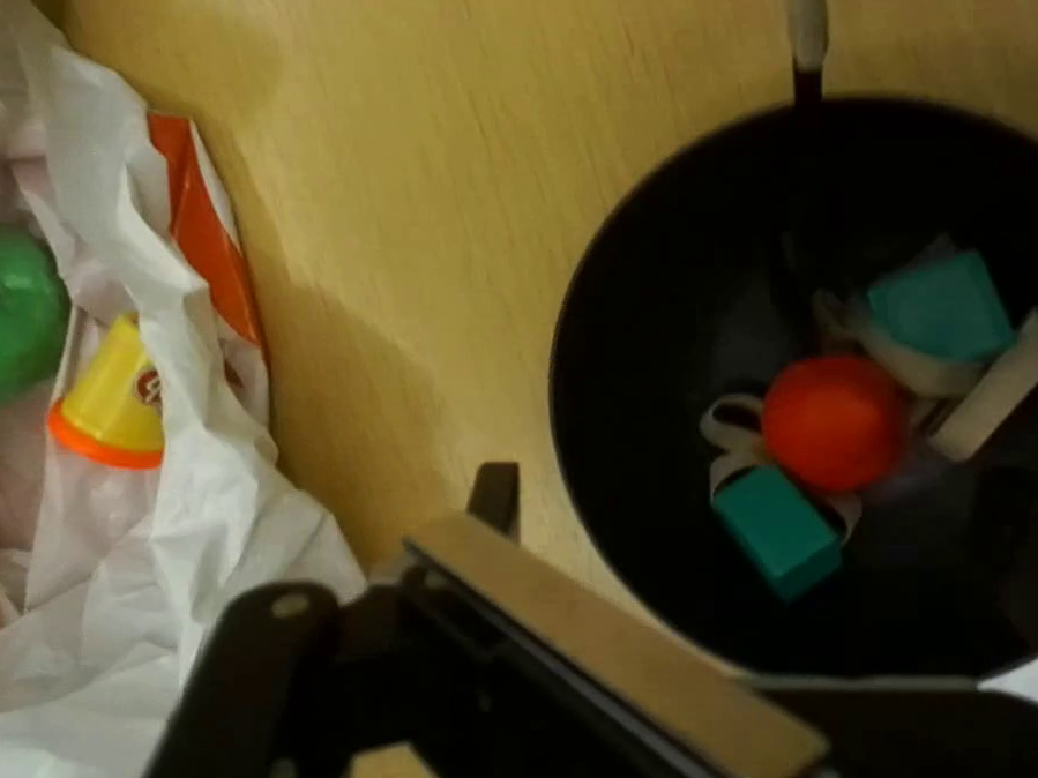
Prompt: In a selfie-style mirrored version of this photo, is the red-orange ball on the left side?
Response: yes

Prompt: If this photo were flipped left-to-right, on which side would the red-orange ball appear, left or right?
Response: left

